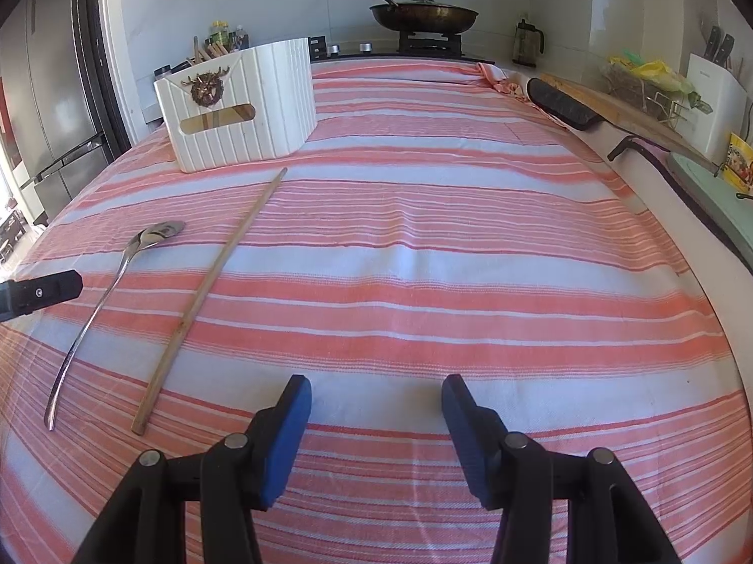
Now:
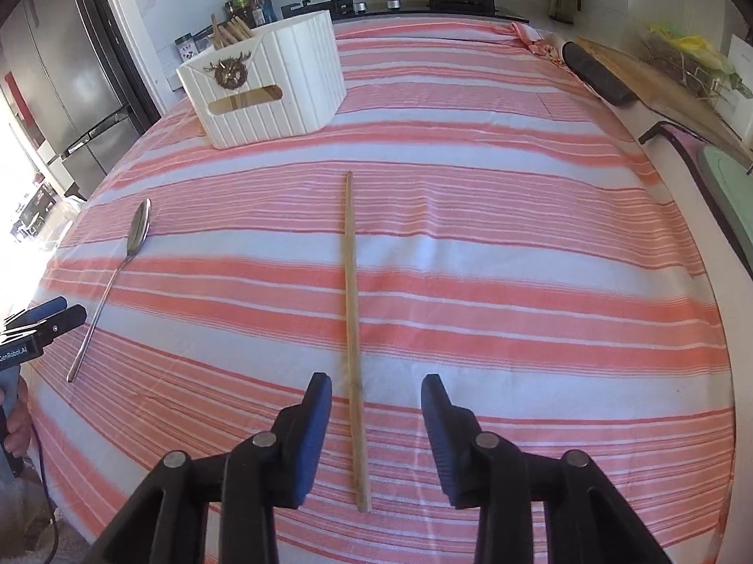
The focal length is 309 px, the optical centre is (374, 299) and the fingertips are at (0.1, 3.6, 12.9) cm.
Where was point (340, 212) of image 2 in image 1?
[310, 226]
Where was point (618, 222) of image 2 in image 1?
[598, 230]
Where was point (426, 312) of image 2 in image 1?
[410, 322]
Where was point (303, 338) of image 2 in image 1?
[275, 356]
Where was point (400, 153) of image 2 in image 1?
[372, 173]
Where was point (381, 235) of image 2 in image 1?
[355, 247]
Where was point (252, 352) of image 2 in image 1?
[220, 374]
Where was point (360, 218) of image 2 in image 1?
[332, 231]
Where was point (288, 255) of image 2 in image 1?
[253, 268]
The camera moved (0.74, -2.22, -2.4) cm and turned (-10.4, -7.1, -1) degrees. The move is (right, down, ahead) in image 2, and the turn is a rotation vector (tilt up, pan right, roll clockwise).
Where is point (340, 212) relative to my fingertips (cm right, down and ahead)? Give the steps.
Match in image 1: (310, 226)
Lens distortion: small
Without the rotation = (310, 226) rotated by (10.4, 7.1, 1) degrees = (348, 164)
Parallax in y = 164 - 212 = -48 px
Pixels from centre = 164 - 299 = -135 px
Depth = (focal length × move down - pixels from centre × move ahead) / parallax = (309 × (-2.22) - (-135) × (-2.4)) / (-48) = (-685.98 - 324) / (-48) = -1009.98 / (-48) = 21.0 cm
Right of the camera ≈ -2.4 cm
Down from the camera ≈ -6.1 cm
Offset = (right, down, depth) - fingertips = (-2.4, -6.1, 21.0) - (0.1, 3.6, 12.9) = (-2.5, -9.7, 8.1) cm
Between the fingers? no
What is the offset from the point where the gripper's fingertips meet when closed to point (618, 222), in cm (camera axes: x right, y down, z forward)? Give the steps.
Match in image 1: (598, 230)
Lens distortion: too large to triangulate
Estimated depth ≈ 17.8 cm
Right of the camera ≈ 18.9 cm
Down from the camera ≈ -6.0 cm
Offset = (right, down, depth) - fingertips = (18.9, -6.0, 17.8) - (0.1, 3.6, 12.9) = (18.8, -9.6, 4.9) cm
Between the fingers? no
